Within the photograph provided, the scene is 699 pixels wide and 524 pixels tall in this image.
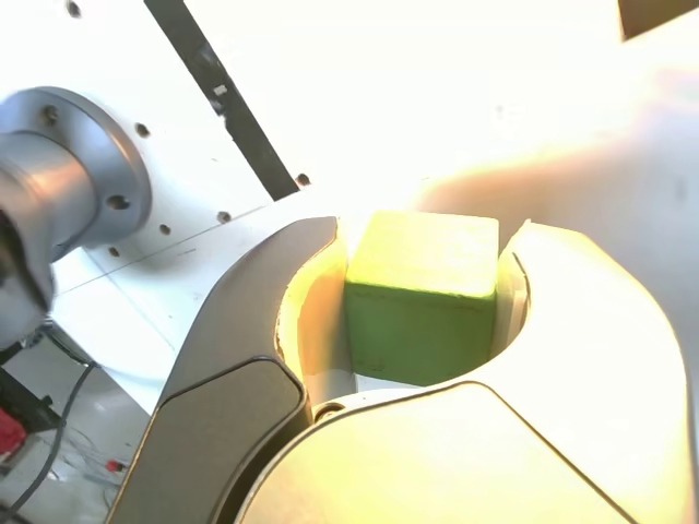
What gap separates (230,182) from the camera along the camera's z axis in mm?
263

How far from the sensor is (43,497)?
2.987 metres

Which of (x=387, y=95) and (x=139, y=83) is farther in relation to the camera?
(x=139, y=83)

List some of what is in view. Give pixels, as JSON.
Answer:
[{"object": "green cube", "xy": [421, 294]}]

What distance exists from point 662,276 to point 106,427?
2595mm

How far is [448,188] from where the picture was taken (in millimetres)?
231

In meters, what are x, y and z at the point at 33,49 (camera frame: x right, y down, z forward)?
(-0.181, -0.123, 0.244)

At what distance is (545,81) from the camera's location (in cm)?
19.1

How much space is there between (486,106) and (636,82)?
0.204 ft

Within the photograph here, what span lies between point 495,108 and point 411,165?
5.0 centimetres

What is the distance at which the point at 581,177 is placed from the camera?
0.211 m

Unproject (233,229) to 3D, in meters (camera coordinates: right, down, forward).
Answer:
(-0.075, -0.022, 0.284)

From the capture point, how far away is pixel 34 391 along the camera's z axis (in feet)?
4.039

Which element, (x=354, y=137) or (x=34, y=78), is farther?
(x=34, y=78)

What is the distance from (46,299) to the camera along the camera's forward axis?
23.1cm

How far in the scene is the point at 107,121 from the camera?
254 millimetres

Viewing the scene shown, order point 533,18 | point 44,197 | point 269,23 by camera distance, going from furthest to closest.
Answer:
point 44,197 → point 269,23 → point 533,18

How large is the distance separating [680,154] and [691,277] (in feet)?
0.238
